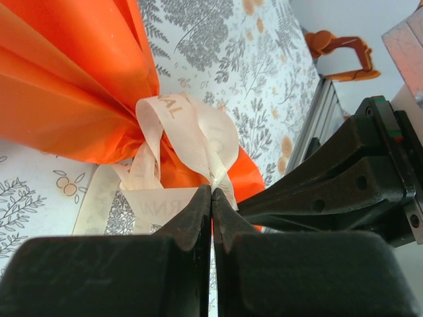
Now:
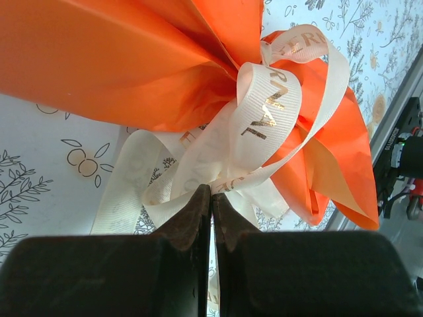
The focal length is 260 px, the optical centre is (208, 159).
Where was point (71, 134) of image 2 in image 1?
[59, 167]
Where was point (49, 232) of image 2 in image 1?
[42, 235]
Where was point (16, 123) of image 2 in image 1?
[25, 160]
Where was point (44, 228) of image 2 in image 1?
[39, 232]
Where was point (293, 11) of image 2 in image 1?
[206, 85]
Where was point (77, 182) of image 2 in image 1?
[63, 199]
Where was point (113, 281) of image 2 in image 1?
on the gripper
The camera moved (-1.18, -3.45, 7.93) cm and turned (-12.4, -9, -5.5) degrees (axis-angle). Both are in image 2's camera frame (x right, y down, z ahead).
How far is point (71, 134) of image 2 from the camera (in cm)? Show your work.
Match in image 1: (59, 167)
Lens distortion: small
Corrected for the turn = (59, 167) rotated by (12.4, 9, 5.5) degrees = (109, 100)
Disparity in x = 109 − 71 = 38 px
Pixels from centre = 109 − 208 = -99 px
Depth = (focal length × move right − pixels from centre × move ahead) / disparity = (260 × (-1.18) − (-99) × 7.93) / 38 = (-306.8 − (-785.07)) / 38 = 478.27 / 38 = 12.6 cm
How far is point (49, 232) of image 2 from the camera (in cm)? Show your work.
Match in image 1: (42, 235)
Lens distortion: small
Corrected for the turn = (42, 235) rotated by (12.4, 9, 5.5) degrees = (96, 161)
Disparity in y = 161 − 232 = -71 px
Pixels from centre = 161 − 159 = 2 px
Depth = (focal length × move down − pixels from centre × move ahead) / disparity = (260 × (-3.45) − 2 × 7.93) / (-71) = (-897 − 15.86) / (-71) = -912.86 / (-71) = 12.9 cm
